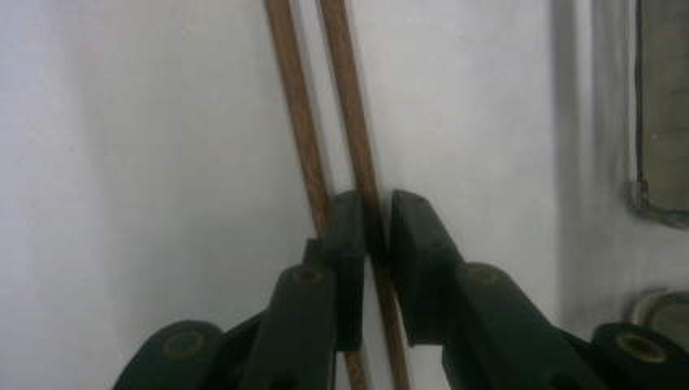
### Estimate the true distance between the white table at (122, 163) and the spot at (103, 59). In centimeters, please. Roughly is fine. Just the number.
3

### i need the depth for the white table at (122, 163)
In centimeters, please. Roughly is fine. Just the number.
11

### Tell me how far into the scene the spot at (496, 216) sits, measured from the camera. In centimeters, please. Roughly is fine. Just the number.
11

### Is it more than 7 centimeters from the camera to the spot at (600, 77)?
Yes

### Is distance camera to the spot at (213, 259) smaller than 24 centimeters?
Yes

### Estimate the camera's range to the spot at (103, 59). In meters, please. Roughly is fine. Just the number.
0.10

